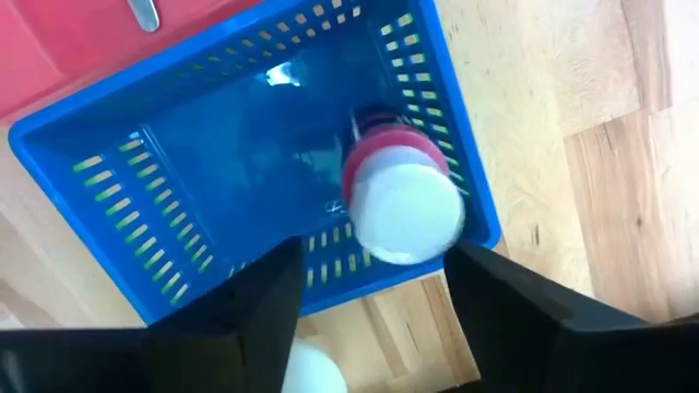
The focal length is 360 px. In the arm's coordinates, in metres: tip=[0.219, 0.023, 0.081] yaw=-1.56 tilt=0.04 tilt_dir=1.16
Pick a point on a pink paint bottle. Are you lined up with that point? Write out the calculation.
Pink paint bottle: at (399, 197)
Where the gripper would land: (374, 172)
Offset right in the image ≈ 0.002 m
Offset up in the image ≈ 0.025 m (as if seen from straight overhead; perspective puts the point's pixel below the landing spot)
Image right, in the arm's axes = (cos(yaw), sin(yaw)) = (cos(-1.56), sin(-1.56)) = (0.011, -1.000)
Image up, in the arm's axes = (-sin(yaw), cos(yaw)) = (1.000, 0.011)
Move = offset right × image right + offset up × image up = 0.002 × (0.011, -1.000) + 0.025 × (1.000, 0.011) = (0.025, -0.002) m
Goal = tip + move = (0.219, 0.023) + (0.025, -0.002) = (0.244, 0.021) m
Distance to move = √(0.025² + (-0.002)²) = 0.025 m
Lined up (within 0.02 m)? 0.025 ≥ 0.02, so no
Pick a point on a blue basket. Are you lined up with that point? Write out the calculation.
Blue basket: at (98, 164)
Where the gripper would land: (374, 172)
Offset right in the image ≈ -0.119 m
Offset up in the image ≈ 0.016 m
Image right, in the arm's axes = (cos(yaw), sin(yaw)) = (cos(-1.56), sin(-1.56)) = (0.011, -1.000)
Image up, in the arm's axes = (-sin(yaw), cos(yaw)) = (1.000, 0.011)
Move = offset right × image right + offset up × image up = -0.119 × (0.011, -1.000) + 0.016 × (1.000, 0.011) = (0.015, 0.119) m
Goal = tip + move = (0.219, 0.023) + (0.015, 0.119) = (0.234, 0.142) m
Distance to move = √(0.015² + 0.119²) = 0.120 m
Lined up (within 0.02 m)? 0.120 ≥ 0.02, so no
